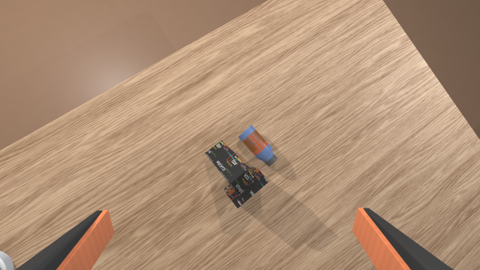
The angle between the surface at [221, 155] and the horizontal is 53 degrees.
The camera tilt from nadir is 10 degrees.
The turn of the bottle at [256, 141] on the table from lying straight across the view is 48 degrees.
